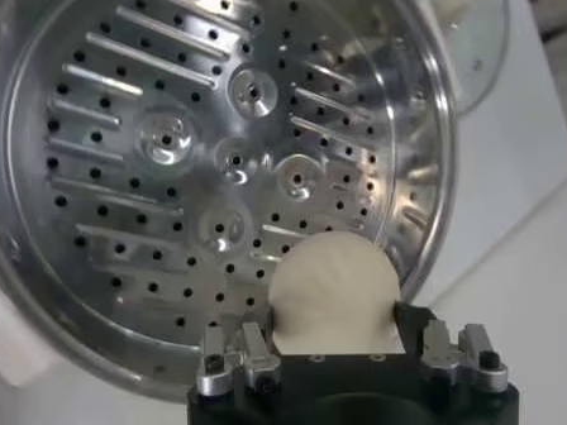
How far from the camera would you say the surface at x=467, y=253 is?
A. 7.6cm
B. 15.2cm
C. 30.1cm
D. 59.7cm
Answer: D
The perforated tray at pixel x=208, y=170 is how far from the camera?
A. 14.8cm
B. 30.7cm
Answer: B
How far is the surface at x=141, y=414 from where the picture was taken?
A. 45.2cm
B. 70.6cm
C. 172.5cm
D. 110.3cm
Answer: A
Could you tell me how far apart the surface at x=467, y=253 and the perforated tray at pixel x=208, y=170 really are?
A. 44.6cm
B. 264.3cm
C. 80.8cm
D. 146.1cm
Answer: A
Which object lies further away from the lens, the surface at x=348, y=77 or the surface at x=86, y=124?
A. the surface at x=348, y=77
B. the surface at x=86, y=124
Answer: A
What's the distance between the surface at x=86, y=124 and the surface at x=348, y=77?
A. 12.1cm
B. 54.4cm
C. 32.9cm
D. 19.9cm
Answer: D
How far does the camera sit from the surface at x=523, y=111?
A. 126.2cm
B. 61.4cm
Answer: B
